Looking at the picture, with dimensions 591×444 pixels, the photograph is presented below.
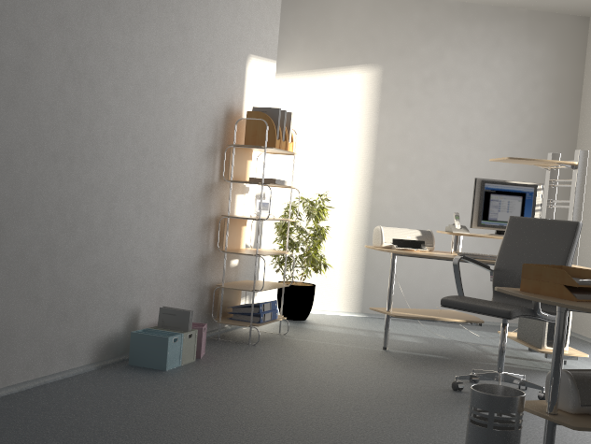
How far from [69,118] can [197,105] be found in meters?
1.41

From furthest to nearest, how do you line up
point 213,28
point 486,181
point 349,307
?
point 349,307
point 486,181
point 213,28

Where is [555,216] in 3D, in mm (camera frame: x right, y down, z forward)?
(2498, -53, 7927)

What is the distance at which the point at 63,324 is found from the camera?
4.32 meters

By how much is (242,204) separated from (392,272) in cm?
128

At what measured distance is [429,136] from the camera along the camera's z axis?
7.75m

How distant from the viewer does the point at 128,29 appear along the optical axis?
467cm

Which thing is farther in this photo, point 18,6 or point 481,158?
point 481,158

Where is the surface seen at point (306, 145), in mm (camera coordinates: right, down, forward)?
(103, -700, 7615)

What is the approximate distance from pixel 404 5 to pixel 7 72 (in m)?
4.73

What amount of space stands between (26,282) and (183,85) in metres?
1.85

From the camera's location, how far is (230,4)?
5.86m

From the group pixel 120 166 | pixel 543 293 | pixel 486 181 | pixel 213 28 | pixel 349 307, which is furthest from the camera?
pixel 349 307

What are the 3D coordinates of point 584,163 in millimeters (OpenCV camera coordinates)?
(2089, -424, 5975)

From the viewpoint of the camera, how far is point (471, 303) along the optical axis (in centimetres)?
467

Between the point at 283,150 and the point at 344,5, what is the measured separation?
7.55ft

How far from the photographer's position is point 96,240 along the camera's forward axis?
4546 millimetres

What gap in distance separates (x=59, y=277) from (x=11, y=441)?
1.19m

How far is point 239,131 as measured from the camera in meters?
6.20

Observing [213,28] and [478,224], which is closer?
[213,28]

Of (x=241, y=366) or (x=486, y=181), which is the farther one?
(x=486, y=181)

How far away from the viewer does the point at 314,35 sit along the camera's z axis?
24.9ft

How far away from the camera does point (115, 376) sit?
14.6 ft
